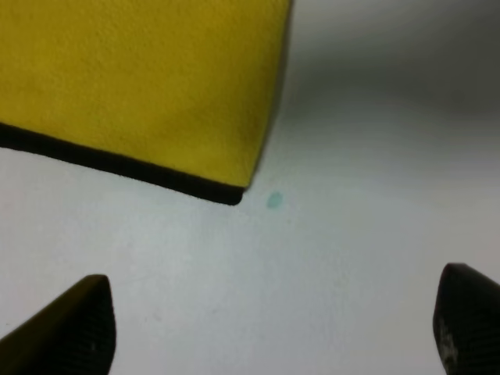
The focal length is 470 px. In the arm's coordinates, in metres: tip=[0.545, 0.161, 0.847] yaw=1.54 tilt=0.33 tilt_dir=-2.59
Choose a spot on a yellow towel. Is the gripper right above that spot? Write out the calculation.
Yellow towel: pixel (146, 90)
Going straight down, the gripper lands at: (299, 225)
Error right in the image: about -0.067 m
Error up in the image: about 0.062 m
Image right, in the arm's axes = (cos(yaw), sin(yaw)) = (cos(1.54), sin(1.54)) = (0.031, 1.000)
Image up, in the arm's axes = (-sin(yaw), cos(yaw)) = (-1.000, 0.031)
Move = error right * image right + error up * image up = -0.067 * (0.031, 1.000) + 0.062 * (-1.000, 0.031) = (-0.064, -0.065) m
New position = tip + move = (0.545, 0.161) + (-0.064, -0.065) = (0.481, 0.096) m
Distance to move = sqrt((-0.064)^2 + (-0.065)^2) = 0.091 m
Lined up (within 0.02 m)? 0.091 >= 0.02, so no
